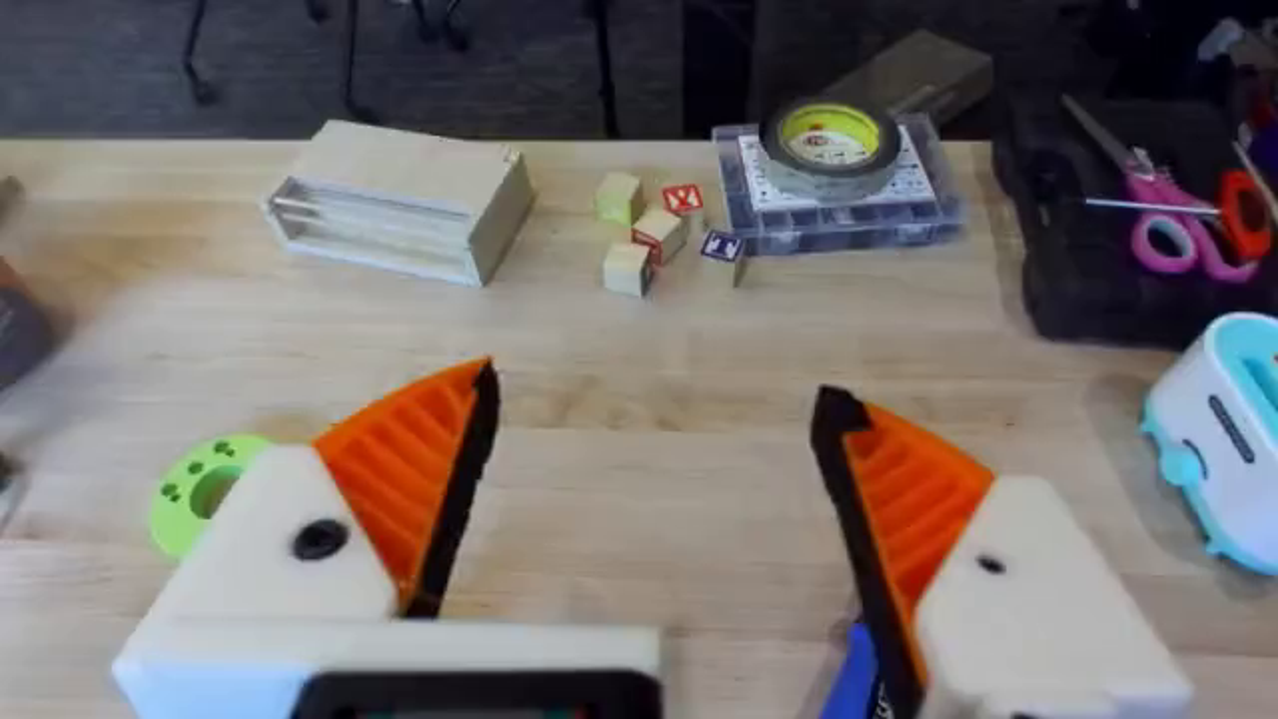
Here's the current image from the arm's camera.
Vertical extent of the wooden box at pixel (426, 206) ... 5.3 centimetres
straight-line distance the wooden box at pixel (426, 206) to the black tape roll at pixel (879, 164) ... 35.7 centimetres
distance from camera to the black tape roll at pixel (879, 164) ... 57.1 centimetres
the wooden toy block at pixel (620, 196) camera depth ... 60.7 centimetres
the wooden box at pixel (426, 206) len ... 19.3 centimetres
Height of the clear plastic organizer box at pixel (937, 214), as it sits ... 3.5 centimetres
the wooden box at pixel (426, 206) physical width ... 12.0 centimetres
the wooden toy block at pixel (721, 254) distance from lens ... 56.1 centimetres
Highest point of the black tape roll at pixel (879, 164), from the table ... 6.3 centimetres
